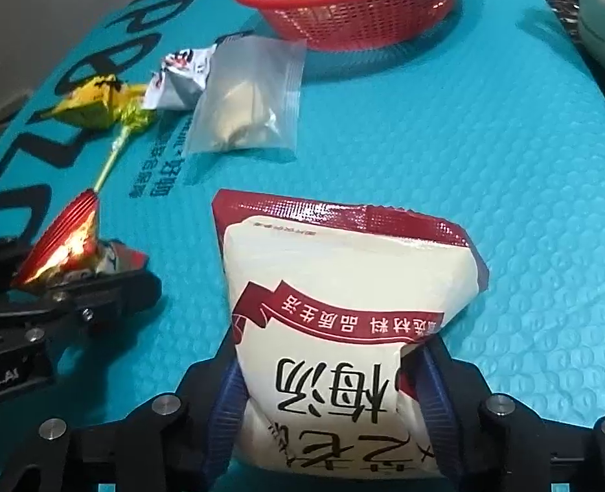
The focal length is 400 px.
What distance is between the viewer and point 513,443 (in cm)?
6.1

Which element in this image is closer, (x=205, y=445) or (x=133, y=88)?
(x=205, y=445)

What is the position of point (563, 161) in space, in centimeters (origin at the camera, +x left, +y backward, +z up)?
(-11.7, -14.9, 3.7)

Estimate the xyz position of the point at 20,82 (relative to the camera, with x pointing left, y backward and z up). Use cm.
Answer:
(72.8, -76.5, 39.5)

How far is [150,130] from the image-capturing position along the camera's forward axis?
26.9 cm

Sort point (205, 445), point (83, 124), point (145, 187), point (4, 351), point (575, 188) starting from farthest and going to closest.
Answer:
point (83, 124)
point (145, 187)
point (575, 188)
point (4, 351)
point (205, 445)

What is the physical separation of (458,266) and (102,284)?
13.2 cm

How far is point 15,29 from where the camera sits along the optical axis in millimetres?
630

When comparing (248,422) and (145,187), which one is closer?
(248,422)

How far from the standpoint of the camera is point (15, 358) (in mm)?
97

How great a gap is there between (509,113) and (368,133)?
7.5 cm

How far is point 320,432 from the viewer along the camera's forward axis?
0.09 meters

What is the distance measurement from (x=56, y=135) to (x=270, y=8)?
25.9 centimetres

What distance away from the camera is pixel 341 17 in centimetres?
20.1

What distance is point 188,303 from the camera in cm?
17.9

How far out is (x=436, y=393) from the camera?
0.270ft

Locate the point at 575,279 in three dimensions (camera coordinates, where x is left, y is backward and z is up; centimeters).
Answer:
(-10.2, -12.4, -1.4)

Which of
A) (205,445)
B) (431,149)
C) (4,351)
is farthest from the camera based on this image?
(431,149)

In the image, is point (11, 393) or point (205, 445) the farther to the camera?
point (11, 393)

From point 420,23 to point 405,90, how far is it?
0.05 m

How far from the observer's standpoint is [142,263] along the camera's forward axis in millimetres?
188

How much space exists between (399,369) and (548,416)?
0.07 metres

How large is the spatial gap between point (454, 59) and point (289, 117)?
107 mm
